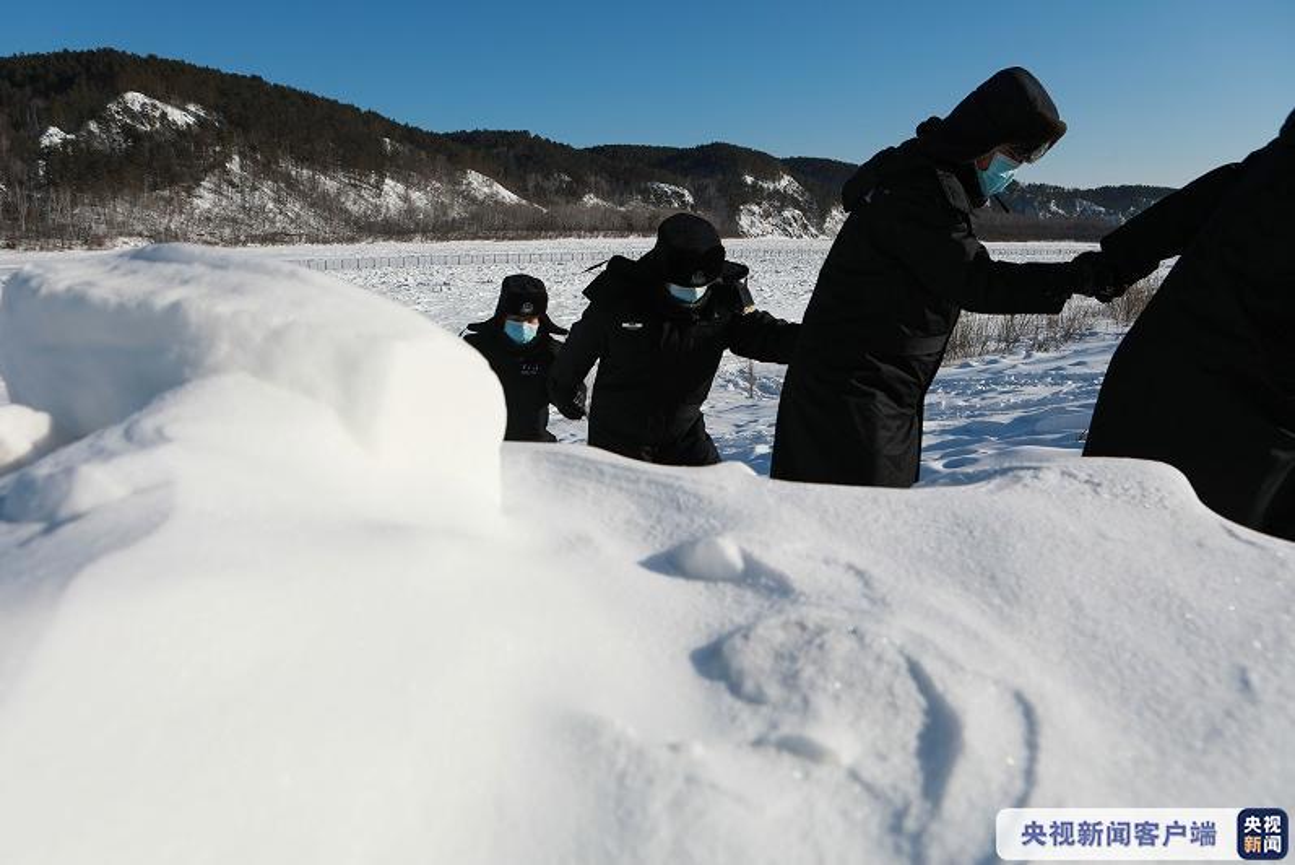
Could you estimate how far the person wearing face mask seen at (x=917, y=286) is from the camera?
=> 305.2 cm
